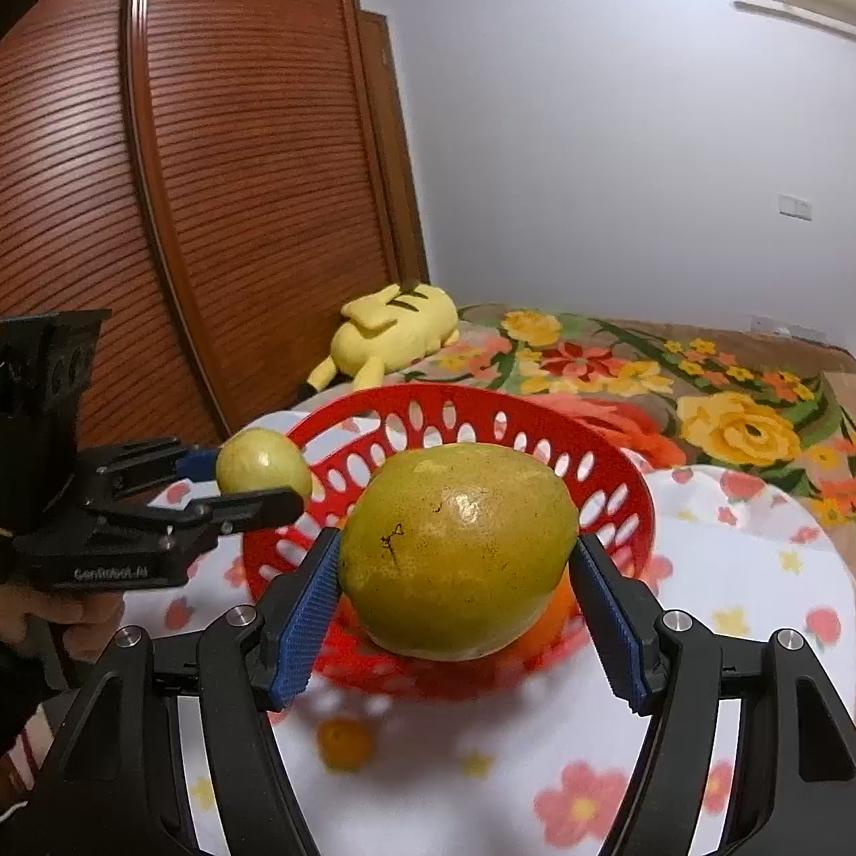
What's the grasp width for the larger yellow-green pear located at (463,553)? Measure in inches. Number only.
2.3
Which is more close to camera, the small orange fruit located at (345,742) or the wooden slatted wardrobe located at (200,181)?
small orange fruit
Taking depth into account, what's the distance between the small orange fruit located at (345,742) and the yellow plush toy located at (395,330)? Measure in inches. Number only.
38.7
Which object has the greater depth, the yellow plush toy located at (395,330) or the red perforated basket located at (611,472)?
yellow plush toy
